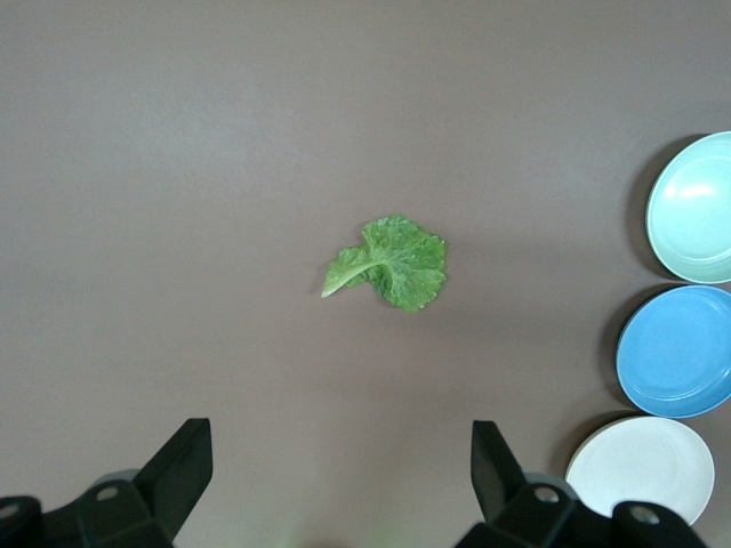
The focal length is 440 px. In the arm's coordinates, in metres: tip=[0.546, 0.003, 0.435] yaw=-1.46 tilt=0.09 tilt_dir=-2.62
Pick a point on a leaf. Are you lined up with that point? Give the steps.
Leaf: pixel (400, 257)
Going straight down, the gripper lands at: (349, 272)
Error right in the picture ≈ 0.067 m
Error up in the picture ≈ 0.018 m
Picture right, in the arm's axes = (cos(yaw), sin(yaw)) = (cos(-1.46), sin(-1.46)) = (0.111, -0.994)
Picture up, in the arm's axes = (-sin(yaw), cos(yaw)) = (0.994, 0.111)
Move = error right * picture right + error up * picture up = 0.067 * (0.111, -0.994) + 0.018 * (0.994, 0.111) = (0.025, -0.065) m
Target = tip + move = (0.546, 0.003) + (0.025, -0.065) = (0.571, -0.062) m
Length of the move = sqrt(0.025^2 + (-0.065)^2) = 0.070 m
Lined up (within 0.02 m)? 0.070 >= 0.02, so no
